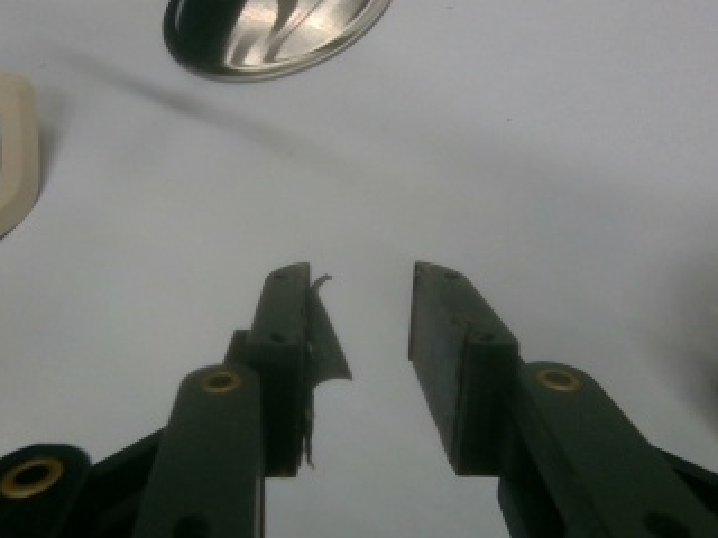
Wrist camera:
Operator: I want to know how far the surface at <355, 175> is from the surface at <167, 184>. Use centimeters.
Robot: I'd say 9.7 cm.
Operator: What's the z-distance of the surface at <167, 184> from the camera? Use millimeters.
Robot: The camera is 242 mm from the surface at <167, 184>.
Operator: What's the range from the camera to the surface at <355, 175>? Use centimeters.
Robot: The depth is 22.9 cm.
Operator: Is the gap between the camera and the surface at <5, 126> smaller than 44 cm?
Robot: Yep.
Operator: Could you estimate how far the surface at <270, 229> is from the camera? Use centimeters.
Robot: 22.2 cm from the camera.
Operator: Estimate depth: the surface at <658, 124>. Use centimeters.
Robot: Approximately 21.9 cm.
